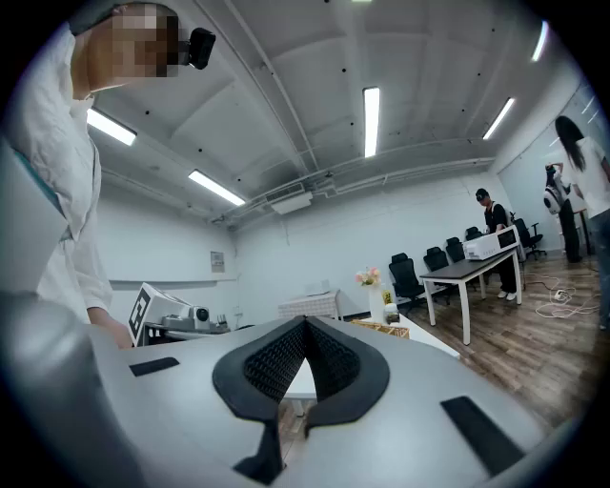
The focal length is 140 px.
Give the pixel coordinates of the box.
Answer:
(381, 329)

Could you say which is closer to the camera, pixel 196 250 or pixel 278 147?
pixel 278 147

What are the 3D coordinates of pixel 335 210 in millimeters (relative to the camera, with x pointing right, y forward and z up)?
(711, 3356, 829)

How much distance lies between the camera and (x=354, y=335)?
77 millimetres

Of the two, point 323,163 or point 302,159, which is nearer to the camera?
point 302,159

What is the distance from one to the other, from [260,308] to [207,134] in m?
3.831

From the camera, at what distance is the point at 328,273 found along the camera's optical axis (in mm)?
3162

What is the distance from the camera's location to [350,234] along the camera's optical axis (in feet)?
10.375

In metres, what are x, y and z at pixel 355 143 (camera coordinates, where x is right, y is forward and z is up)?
(1.051, 2.649, 2.184)

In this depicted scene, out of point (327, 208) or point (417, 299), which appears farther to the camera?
point (327, 208)

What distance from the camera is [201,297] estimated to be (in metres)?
2.673

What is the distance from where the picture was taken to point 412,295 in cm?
205.3

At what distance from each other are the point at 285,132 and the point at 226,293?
3763mm

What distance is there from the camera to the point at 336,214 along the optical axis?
3.326 meters

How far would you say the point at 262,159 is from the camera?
8.140ft

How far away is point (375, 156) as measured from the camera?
276.2cm

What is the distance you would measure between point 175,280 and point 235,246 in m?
2.019

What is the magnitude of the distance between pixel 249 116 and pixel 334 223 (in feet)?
8.660
